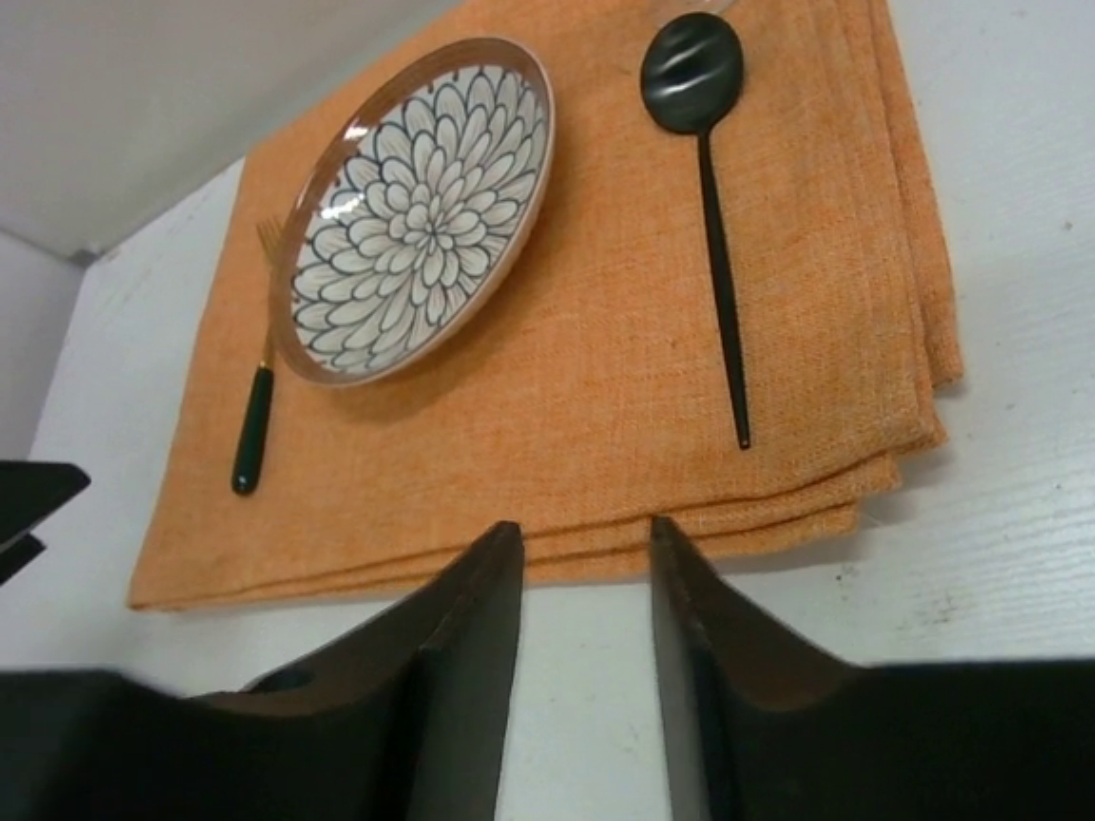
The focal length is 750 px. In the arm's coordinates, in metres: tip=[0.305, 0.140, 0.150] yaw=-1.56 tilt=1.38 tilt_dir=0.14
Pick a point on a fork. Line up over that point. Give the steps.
Fork: at (248, 466)
Spot straight below the gripper: (808, 640)
Error right in the picture ≈ -0.309 m
Error up in the picture ≈ 0.129 m
Picture right, in the arm's axes = (cos(yaw), sin(yaw)) = (cos(-1.56), sin(-1.56)) = (0.011, -1.000)
Picture up, in the arm's axes = (-sin(yaw), cos(yaw)) = (1.000, 0.011)
Move = error right × picture right + error up × picture up = -0.309 × (0.011, -1.000) + 0.129 × (1.000, 0.011) = (0.126, 0.310) m
Goal = tip + move = (0.305, 0.140) + (0.126, 0.310) = (0.431, 0.450) m
Length of the move = √(0.126² + 0.310²) = 0.335 m
Lined up to begin with (within 0.02 m)? 0.335 ≥ 0.02, so no
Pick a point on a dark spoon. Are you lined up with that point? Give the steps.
Dark spoon: at (694, 57)
Spot straight below the gripper: (808, 640)
Error right in the picture ≈ -0.004 m
Error up in the picture ≈ 0.240 m
Picture right, in the arm's axes = (cos(yaw), sin(yaw)) = (cos(-1.56), sin(-1.56)) = (0.011, -1.000)
Picture up, in the arm's axes = (-sin(yaw), cos(yaw)) = (1.000, 0.011)
Move = error right × picture right + error up × picture up = -0.004 × (0.011, -1.000) + 0.240 × (1.000, 0.011) = (0.240, 0.007) m
Goal = tip + move = (0.305, 0.140) + (0.240, 0.007) = (0.545, 0.147) m
Length of the move = √(0.240² + 0.007²) = 0.240 m
Lined up (within 0.02 m)? 0.240 ≥ 0.02, so no
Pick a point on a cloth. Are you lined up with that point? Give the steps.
Cloth: at (573, 415)
Spot straight below the gripper: (808, 640)
Error right in the picture ≈ -0.081 m
Error up in the picture ≈ 0.098 m
Picture right, in the arm's axes = (cos(yaw), sin(yaw)) = (cos(-1.56), sin(-1.56)) = (0.011, -1.000)
Picture up, in the arm's axes = (-sin(yaw), cos(yaw)) = (1.000, 0.011)
Move = error right × picture right + error up × picture up = -0.081 × (0.011, -1.000) + 0.098 × (1.000, 0.011) = (0.097, 0.082) m
Goal = tip + move = (0.305, 0.140) + (0.097, 0.082) = (0.402, 0.222) m
Length of the move = √(0.097² + 0.082²) = 0.127 m
Lined up (within 0.02 m)? 0.127 ≥ 0.02, so no
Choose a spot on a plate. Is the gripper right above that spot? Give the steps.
Plate: at (411, 219)
Spot straight below the gripper: (808, 640)
Error right in the picture ≈ -0.191 m
Error up in the picture ≈ 0.253 m
Picture right, in the arm's axes = (cos(yaw), sin(yaw)) = (cos(-1.56), sin(-1.56)) = (0.011, -1.000)
Picture up, in the arm's axes = (-sin(yaw), cos(yaw)) = (1.000, 0.011)
Move = error right × picture right + error up × picture up = -0.191 × (0.011, -1.000) + 0.253 × (1.000, 0.011) = (0.251, 0.194) m
Goal = tip + move = (0.305, 0.140) + (0.251, 0.194) = (0.556, 0.334) m
Length of the move = √(0.251² + 0.194²) = 0.317 m
Lined up (within 0.02 m)? 0.317 ≥ 0.02, so no
